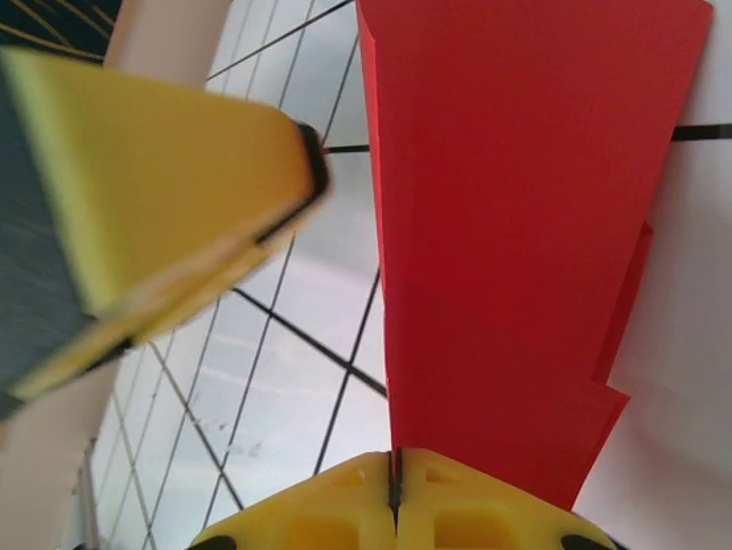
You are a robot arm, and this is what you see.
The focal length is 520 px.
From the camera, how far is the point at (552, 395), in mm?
Maybe 124 mm.
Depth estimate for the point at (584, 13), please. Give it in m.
0.142 m from the camera.
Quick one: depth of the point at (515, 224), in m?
Estimated at 0.132 m.
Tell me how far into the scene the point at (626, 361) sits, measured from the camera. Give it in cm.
It's roughly 12.5 cm from the lens.
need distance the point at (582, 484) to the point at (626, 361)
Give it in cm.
I get 3.2 cm.
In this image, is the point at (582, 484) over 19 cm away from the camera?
No
